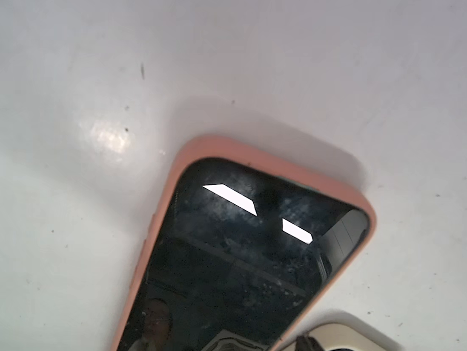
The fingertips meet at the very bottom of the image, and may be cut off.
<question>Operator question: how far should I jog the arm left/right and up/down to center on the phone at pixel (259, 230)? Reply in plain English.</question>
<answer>The gripper is lined up with the phone at pixel (259, 230) once it moves 1.5 cm to the right and 3.1 cm up.</answer>
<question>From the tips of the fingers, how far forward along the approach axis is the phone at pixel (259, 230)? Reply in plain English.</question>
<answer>Along the gripper's pointing direction, the phone at pixel (259, 230) lies ahead of the fingertips by 1.9 cm.</answer>
